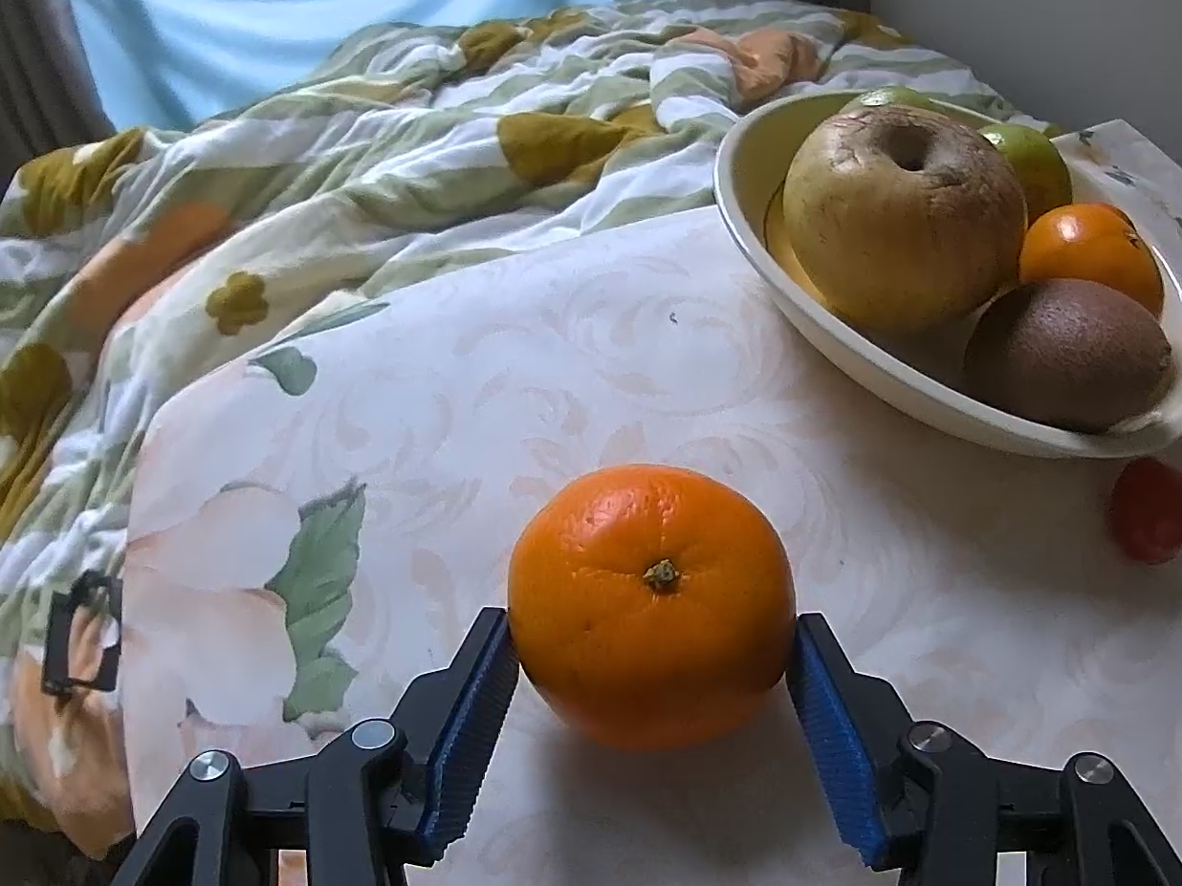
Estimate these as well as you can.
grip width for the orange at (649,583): 5cm
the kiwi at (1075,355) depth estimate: 12cm
